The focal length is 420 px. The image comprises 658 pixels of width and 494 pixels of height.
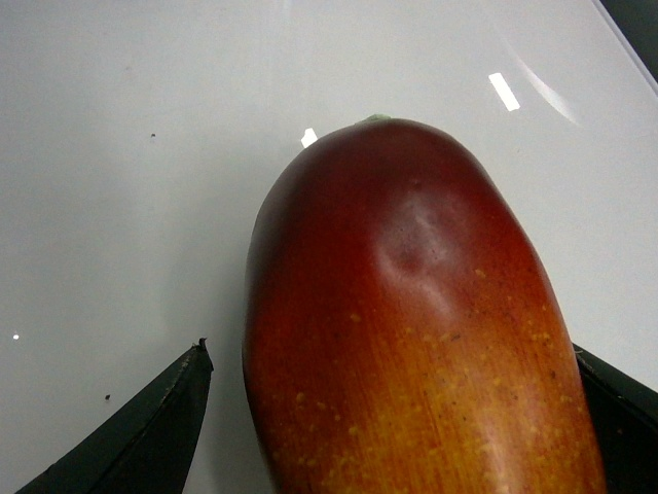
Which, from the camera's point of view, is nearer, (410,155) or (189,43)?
(410,155)

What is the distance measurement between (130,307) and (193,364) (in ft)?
0.114

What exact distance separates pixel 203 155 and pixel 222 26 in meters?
0.055

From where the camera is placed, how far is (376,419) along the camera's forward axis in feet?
0.201

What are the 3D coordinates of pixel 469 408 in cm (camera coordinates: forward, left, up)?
(6.2, -2.0, -2.3)

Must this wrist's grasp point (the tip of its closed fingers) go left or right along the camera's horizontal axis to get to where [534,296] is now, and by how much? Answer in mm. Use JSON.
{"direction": "right", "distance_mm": 25}

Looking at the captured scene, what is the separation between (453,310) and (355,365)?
0.018 meters

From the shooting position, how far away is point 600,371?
8.2cm

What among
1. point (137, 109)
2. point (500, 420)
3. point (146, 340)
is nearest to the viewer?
point (500, 420)

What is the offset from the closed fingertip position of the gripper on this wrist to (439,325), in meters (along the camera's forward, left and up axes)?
(-0.036, -0.007, 0.012)

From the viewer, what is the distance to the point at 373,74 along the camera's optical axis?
16.0 cm

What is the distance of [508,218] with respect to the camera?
3.05 inches

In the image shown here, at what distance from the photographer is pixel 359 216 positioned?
0.072 meters

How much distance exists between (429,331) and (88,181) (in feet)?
0.357

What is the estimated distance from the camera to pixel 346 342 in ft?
0.212

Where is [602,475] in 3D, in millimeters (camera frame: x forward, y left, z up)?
(68, -43, -36)

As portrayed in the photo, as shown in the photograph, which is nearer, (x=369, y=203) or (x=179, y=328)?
(x=369, y=203)

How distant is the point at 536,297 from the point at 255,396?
2.04 inches

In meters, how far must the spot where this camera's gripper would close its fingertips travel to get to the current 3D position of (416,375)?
0.038

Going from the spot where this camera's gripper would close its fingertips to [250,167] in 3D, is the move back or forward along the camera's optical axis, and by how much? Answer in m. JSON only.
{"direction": "forward", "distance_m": 0.033}

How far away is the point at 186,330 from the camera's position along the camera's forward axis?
11.0 centimetres

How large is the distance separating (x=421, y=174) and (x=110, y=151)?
0.324 feet

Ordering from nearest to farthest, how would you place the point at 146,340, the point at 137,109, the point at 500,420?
1. the point at 500,420
2. the point at 146,340
3. the point at 137,109

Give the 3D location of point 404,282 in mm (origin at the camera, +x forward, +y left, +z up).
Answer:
(67, -11, -4)

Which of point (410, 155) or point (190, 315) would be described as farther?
point (190, 315)

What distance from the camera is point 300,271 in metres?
0.071

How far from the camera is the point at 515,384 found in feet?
0.210
